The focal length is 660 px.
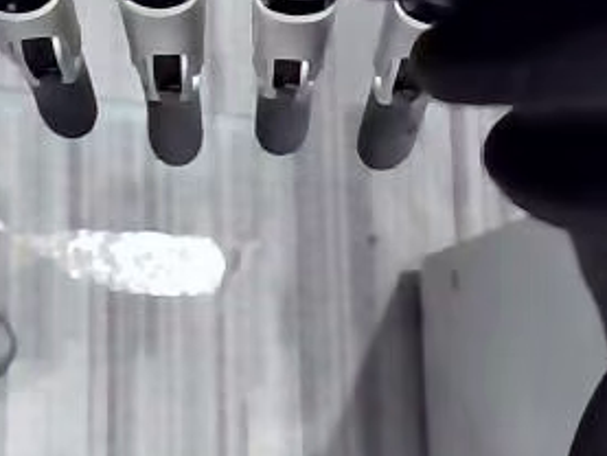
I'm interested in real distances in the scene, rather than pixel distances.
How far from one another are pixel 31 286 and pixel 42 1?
0.515m

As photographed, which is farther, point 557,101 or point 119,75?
point 119,75

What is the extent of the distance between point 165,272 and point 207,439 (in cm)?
16.6

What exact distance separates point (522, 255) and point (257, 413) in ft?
0.924

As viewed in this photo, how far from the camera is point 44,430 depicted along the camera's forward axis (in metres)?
0.552

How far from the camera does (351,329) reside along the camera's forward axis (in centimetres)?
69.6

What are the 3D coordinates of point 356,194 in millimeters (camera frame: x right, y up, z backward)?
(56, 35, -741)

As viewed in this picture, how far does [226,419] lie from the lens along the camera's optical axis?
61.9cm

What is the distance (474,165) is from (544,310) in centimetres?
29.8

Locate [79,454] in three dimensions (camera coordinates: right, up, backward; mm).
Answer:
(-201, -203, -558)

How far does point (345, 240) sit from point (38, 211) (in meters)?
0.317

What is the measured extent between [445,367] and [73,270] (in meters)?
0.379

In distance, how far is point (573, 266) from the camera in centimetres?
52.5

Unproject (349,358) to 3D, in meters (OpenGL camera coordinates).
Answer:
(0.047, -0.137, -0.687)

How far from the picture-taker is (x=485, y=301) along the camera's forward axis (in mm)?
623

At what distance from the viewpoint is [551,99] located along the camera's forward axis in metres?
0.056

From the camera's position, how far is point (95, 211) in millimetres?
621

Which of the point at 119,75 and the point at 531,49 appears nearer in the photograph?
the point at 531,49

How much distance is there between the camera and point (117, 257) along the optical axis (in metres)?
0.617

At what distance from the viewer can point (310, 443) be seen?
0.646m
